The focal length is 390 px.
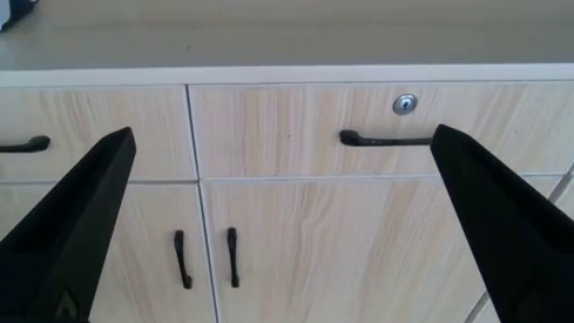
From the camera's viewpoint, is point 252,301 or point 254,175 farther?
point 252,301

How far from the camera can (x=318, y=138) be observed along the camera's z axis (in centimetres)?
44.9

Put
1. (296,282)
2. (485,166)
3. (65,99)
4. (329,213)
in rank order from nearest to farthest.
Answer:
(485,166)
(65,99)
(329,213)
(296,282)

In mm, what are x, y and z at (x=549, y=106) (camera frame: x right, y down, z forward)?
(299, -63, 457)

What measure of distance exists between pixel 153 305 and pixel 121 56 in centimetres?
46.8

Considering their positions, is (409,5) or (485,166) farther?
(409,5)

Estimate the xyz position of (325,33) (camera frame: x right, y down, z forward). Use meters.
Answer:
(0.043, -0.147, 0.442)

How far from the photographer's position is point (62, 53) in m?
0.382

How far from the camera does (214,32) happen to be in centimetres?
43.2

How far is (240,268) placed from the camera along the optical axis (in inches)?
24.02

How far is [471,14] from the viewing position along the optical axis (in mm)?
508

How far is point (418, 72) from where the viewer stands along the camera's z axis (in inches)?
15.62

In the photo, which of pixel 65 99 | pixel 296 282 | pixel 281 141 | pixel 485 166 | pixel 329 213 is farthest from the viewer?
pixel 296 282

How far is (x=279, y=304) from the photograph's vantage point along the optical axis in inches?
27.78

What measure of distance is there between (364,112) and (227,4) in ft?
0.772

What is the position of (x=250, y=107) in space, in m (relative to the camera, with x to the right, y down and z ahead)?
(-0.040, -0.057, 0.407)

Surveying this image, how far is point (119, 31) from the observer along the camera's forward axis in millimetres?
425

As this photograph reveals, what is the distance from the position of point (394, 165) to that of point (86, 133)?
369mm

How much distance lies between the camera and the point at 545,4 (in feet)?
1.821

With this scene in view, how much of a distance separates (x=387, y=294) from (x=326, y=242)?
0.213m

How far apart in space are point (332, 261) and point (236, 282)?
15.9cm

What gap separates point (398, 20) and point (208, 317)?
58.8 centimetres
